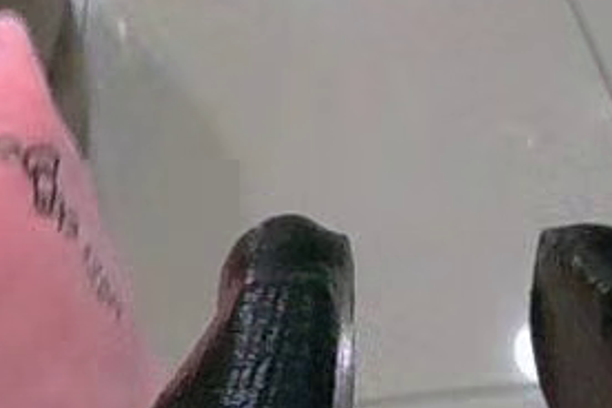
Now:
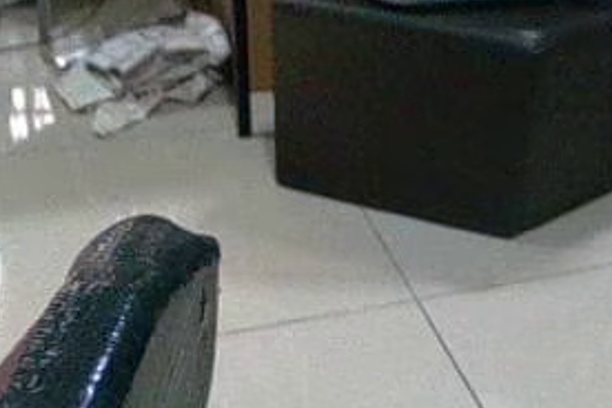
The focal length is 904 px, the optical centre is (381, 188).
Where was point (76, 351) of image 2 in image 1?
on the gripper
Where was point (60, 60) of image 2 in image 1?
out of view
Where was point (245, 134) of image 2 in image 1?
out of view
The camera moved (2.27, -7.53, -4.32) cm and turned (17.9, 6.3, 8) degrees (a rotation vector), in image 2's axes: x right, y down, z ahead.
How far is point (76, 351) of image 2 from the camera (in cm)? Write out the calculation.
In image 1: it moves with the camera, so can't triangulate
Estimated depth ≈ 6.8 cm
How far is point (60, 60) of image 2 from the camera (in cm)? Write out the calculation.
In image 1: out of view, so can't triangulate
Estimated depth ≈ 164.4 cm
